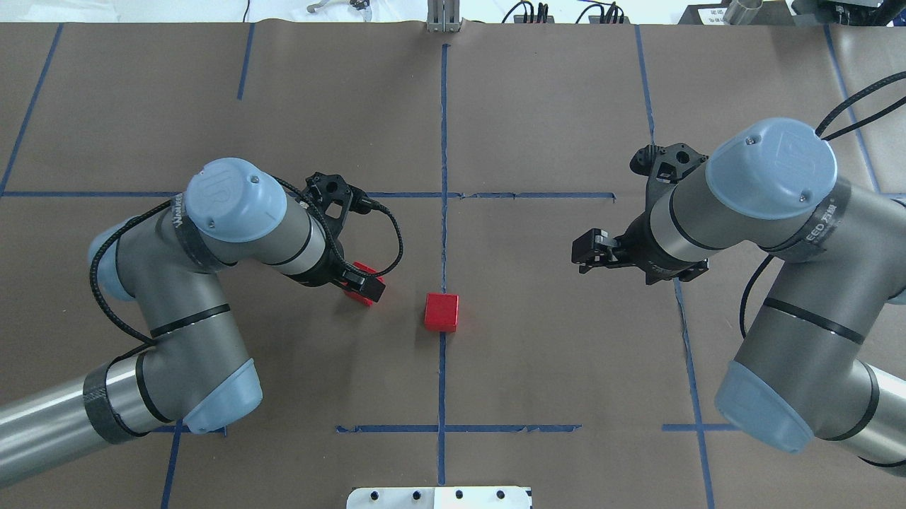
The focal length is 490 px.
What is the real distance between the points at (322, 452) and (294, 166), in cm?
50.3
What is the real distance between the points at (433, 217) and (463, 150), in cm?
15.0
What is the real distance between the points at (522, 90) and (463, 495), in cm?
73.2
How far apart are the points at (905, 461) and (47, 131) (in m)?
1.314
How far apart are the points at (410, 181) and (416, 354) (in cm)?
31.5
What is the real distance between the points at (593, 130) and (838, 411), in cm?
66.6
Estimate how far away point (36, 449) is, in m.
0.443
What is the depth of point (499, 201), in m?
0.895
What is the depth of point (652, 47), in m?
1.022
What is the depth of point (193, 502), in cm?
71.2
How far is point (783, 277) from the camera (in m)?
0.414
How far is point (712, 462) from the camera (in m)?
0.742
